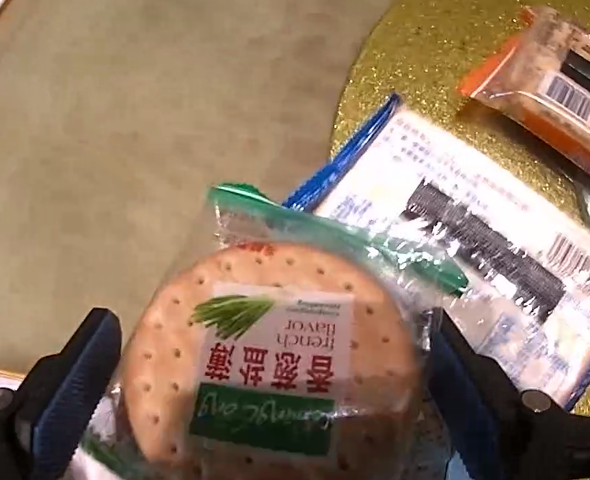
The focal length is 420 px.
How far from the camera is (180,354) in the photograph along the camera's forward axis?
10.0 centimetres

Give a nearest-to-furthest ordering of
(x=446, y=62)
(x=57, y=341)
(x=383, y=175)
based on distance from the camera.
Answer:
(x=383, y=175), (x=446, y=62), (x=57, y=341)

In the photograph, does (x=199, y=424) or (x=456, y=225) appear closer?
(x=199, y=424)

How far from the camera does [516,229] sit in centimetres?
11.7

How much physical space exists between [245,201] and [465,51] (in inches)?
4.93

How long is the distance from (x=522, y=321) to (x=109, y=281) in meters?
0.183

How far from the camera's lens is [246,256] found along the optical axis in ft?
0.375

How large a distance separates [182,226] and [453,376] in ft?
0.473

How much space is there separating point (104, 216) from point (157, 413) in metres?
0.144

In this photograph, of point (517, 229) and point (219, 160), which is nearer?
point (517, 229)

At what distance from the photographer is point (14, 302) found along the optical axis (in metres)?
0.208

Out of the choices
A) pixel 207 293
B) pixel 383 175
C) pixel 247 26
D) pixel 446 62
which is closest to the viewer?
pixel 207 293

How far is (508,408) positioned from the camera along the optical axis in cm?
7.5

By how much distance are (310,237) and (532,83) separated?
10.3cm

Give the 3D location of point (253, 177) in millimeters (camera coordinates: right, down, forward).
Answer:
(-19, -29, 194)

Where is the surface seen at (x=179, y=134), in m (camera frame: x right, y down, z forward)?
(-0.060, -0.055, 0.210)

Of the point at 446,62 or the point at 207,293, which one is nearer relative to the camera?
the point at 207,293

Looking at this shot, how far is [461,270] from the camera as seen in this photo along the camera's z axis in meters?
0.118

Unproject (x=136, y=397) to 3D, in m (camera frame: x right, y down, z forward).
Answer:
(-0.039, 0.041, 0.096)

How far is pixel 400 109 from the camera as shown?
137 mm

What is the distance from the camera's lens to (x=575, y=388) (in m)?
0.102

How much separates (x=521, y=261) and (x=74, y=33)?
1.037 ft

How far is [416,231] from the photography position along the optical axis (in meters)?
0.123
